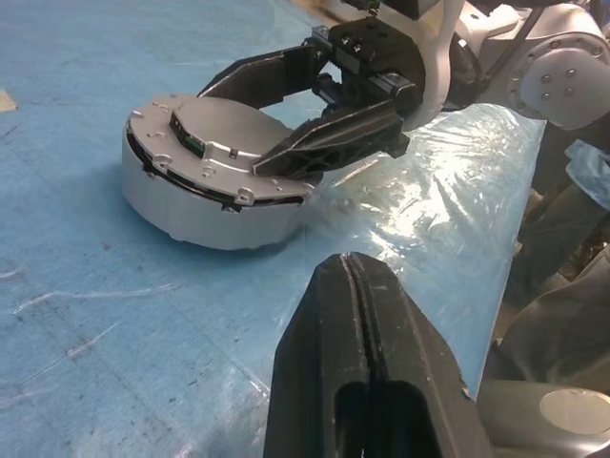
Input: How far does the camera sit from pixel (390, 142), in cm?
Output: 18.6 cm
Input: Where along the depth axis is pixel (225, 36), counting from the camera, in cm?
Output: 42.0 cm
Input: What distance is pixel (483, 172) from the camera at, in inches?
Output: 16.1 in
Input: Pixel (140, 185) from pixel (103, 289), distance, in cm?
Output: 4.4 cm
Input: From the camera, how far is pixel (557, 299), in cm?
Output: 68.4 cm
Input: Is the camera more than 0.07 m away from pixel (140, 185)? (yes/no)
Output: Yes
